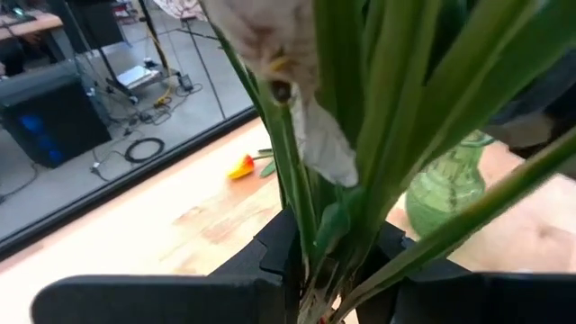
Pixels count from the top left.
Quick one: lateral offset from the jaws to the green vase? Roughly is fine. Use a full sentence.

Laterally, the green vase lies away from the gripper tips by 0.14 m right.

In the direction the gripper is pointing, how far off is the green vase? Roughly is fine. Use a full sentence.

In the pointing direction, the distance still to close between the jaws and the green vase is 0.16 m.

